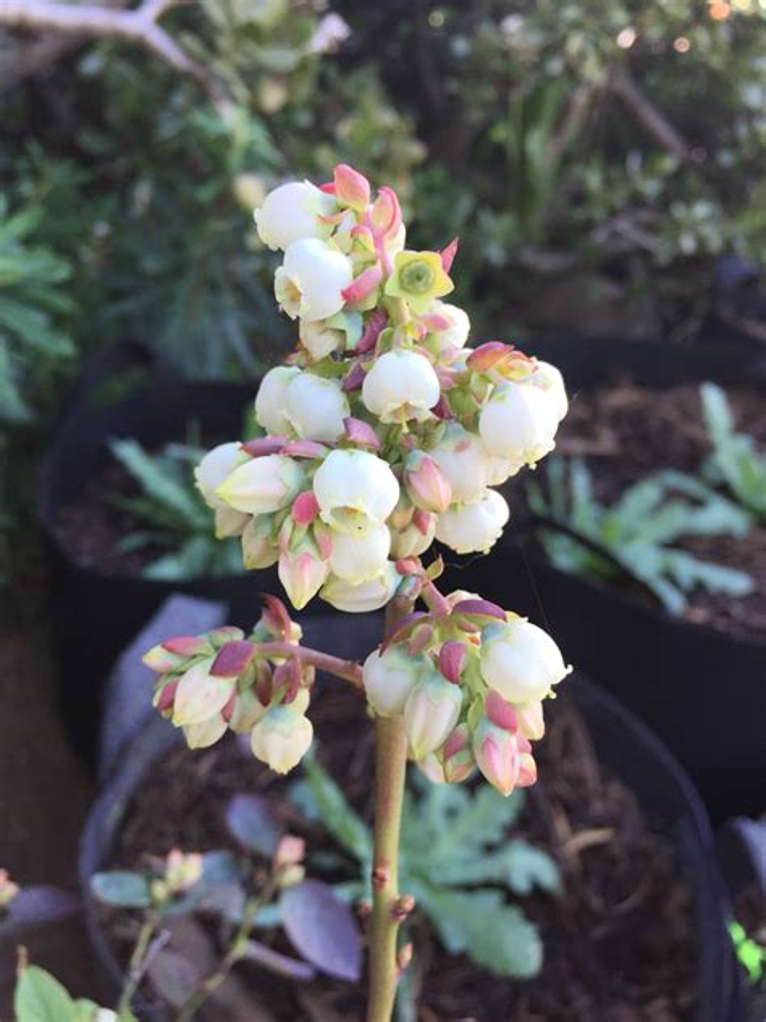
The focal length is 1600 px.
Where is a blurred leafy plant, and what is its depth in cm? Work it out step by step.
Position in the image: (450, 865)
Opposite edges: (307, 772), (540, 940)
Span in the image = sqrt((540 - 307)**2 + (940 - 772)**2) = 287 px
Real span ~ 13.7 cm
Depth = focal length * real span / span in the image = 1600 * 13.7 / 287 = 76.4 cm
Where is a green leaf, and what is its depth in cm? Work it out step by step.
Position in the image: (484, 930)
Opposite edges: (419, 891), (542, 962)
Span in the image = sqrt((542 - 419)**2 + (962 - 891)**2) = 142 px
Real span ~ 6.5 cm
Depth = focal length * real span / span in the image = 1600 * 6.5 / 142 = 73.2 cm
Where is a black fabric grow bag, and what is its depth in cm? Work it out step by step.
Position in the image: (113, 595)
Opposite edges: (81, 751), (155, 372)
Span in the image = sqrt((155 - 81)**2 + (751 - 372)**2) = 386 px
Real span ~ 22.9 cm
Depth = focal length * real span / span in the image = 1600 * 22.9 / 386 = 94.9 cm
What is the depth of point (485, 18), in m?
1.266
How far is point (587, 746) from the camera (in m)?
0.822
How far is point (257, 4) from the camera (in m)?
1.015
